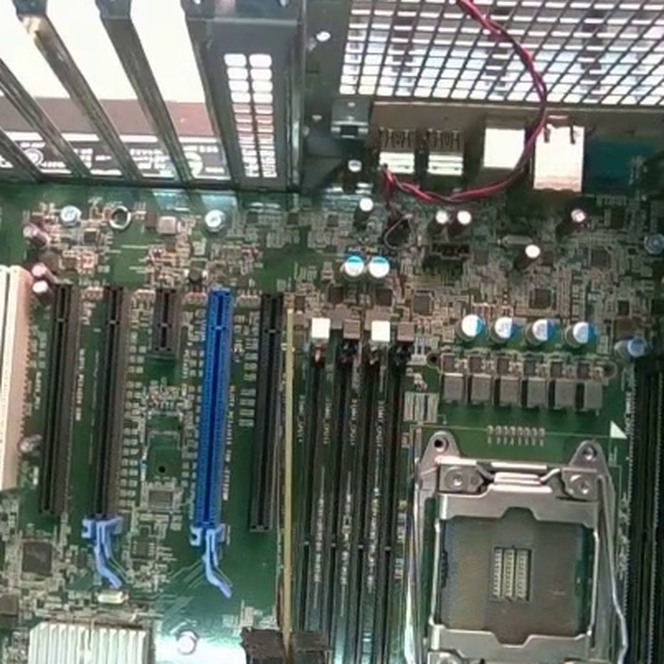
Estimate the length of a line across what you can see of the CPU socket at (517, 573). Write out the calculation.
Real span ≈ 7.7 cm
Edges: (409, 567), (615, 580)
Apparent span = √((615 − 409)² + (580 − 567)²) = 206 px
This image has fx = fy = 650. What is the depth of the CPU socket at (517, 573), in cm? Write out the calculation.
Depth = focal length × real span / apparent span = 650 × 7.7 / 206 = 24.3 cm
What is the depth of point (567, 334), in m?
0.24
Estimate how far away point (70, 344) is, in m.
0.25
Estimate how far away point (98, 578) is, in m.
0.25
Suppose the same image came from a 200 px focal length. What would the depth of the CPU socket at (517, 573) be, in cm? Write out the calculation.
Depth = focal length × real span / apparent span = 200 × 7.7 / 206 = 7.5 cm
